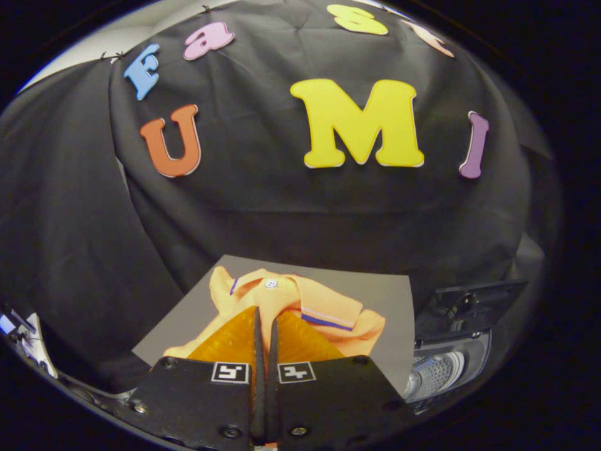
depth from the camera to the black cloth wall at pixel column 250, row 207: 62.7 cm
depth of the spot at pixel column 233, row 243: 72.0 cm
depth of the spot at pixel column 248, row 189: 59.2 cm
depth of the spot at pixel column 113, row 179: 50.3 cm
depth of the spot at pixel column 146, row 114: 43.8 cm
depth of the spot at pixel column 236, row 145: 51.2 cm
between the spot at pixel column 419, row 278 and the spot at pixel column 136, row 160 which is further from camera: The spot at pixel column 419, row 278
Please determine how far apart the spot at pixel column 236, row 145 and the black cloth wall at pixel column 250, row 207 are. 22.9 cm
